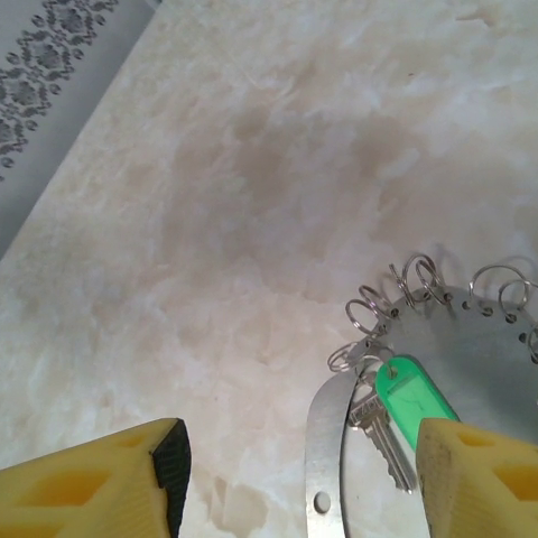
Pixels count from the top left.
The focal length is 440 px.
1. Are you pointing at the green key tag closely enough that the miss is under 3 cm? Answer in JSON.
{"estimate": false}
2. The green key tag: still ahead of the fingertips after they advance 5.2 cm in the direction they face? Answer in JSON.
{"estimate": true}
